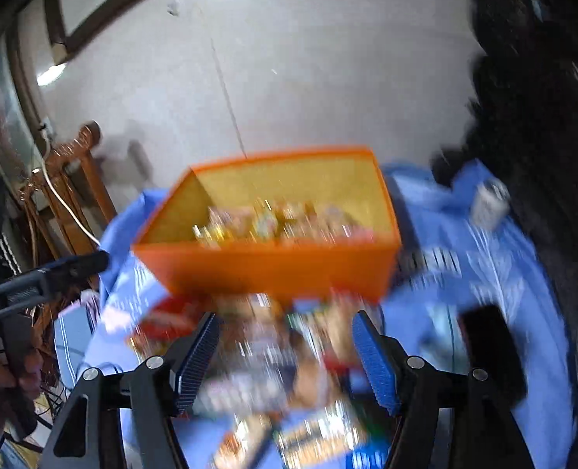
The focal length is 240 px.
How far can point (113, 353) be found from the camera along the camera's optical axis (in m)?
0.291

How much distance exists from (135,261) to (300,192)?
1.259ft

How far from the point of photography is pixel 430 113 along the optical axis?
1.199 ft

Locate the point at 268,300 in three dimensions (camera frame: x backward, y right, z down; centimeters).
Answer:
(-27.9, -2.4, 7.8)

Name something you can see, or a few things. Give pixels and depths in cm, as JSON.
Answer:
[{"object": "box", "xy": [274, 268], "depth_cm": 26.3}]

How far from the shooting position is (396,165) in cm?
46.0

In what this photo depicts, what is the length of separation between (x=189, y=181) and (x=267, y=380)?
373mm

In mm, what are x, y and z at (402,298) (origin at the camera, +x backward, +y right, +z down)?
(-291, 154, 84)

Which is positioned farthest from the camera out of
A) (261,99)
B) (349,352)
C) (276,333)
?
(261,99)

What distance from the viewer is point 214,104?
42.4 cm

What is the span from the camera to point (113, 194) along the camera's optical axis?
0.631 meters

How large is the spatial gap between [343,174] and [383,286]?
21.8 cm

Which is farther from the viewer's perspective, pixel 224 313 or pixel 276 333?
pixel 224 313

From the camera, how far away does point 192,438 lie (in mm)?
194

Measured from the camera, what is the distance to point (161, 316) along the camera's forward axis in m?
0.288

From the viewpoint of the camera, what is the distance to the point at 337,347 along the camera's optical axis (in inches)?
8.53

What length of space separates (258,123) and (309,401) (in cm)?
47.4

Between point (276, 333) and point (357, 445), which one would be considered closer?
point (357, 445)
